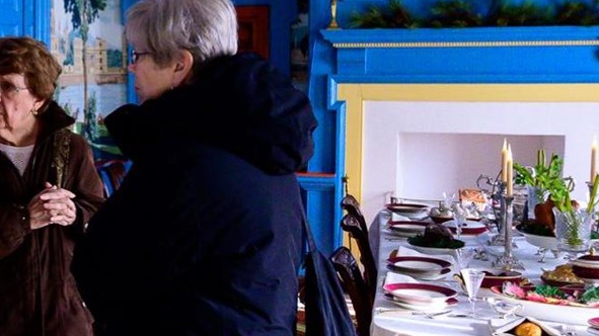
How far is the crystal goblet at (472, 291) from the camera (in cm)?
270.1
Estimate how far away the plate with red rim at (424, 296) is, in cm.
280.1
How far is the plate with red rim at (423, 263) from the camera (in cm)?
323.8
